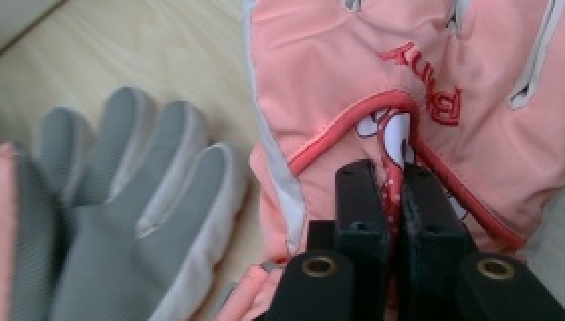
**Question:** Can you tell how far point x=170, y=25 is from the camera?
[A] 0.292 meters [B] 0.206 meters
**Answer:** [A]

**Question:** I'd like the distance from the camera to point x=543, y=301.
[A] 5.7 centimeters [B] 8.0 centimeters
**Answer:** [A]

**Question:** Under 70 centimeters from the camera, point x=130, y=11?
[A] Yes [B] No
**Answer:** [A]

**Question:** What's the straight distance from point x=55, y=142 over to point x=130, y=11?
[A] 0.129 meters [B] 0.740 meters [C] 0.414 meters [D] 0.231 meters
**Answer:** [A]

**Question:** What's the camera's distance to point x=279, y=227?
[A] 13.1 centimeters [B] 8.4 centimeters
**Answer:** [A]

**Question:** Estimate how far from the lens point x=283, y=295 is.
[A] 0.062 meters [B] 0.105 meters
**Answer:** [A]

